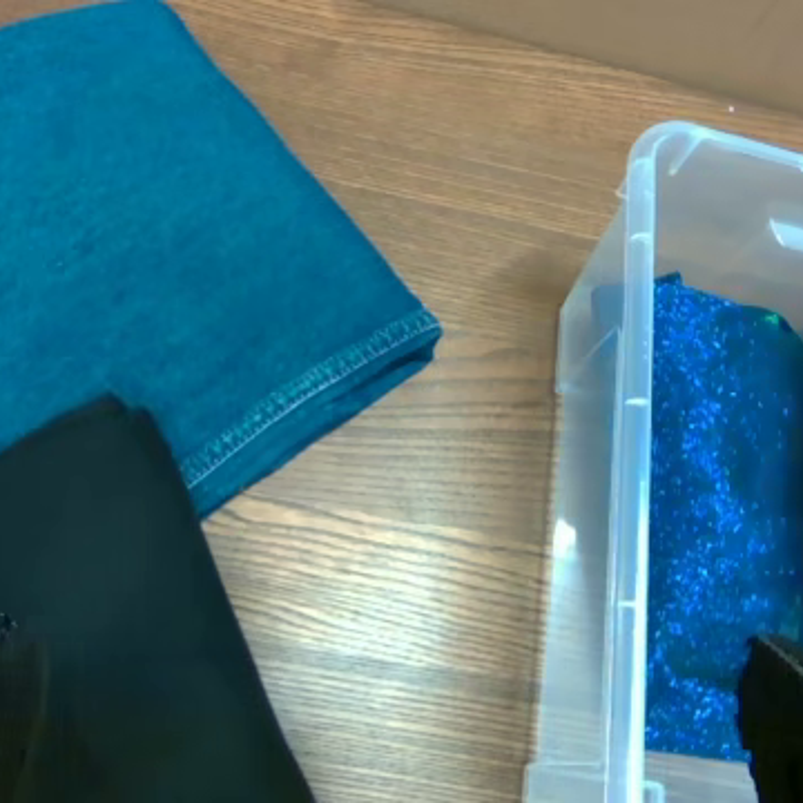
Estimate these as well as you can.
Looking at this image, is the black cloth near (54, 583) to the left of the gripper? yes
Tell me whether the teal cloth near (74, 224) needs to go down or up in the image to reach the black cloth near (54, 583). down
Answer right or left: which side of the teal cloth near (74, 224) is the gripper on in the image? right
